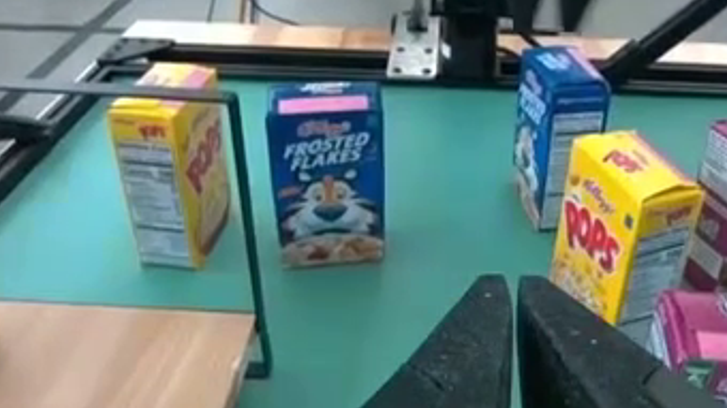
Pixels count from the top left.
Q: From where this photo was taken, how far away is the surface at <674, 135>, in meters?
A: The z-distance from the camera to the surface at <674, 135> is 0.619 m.
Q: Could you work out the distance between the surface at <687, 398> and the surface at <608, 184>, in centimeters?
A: Straight-line distance, the surface at <687, 398> to the surface at <608, 184>: 31.7 cm.
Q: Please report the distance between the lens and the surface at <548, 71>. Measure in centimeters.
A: The depth of the surface at <548, 71> is 46.7 cm.
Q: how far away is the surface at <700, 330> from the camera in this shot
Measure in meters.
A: Looking through the camera, the surface at <700, 330> is about 0.262 m away.
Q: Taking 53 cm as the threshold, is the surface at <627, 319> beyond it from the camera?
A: No.
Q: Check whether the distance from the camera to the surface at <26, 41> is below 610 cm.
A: Yes.
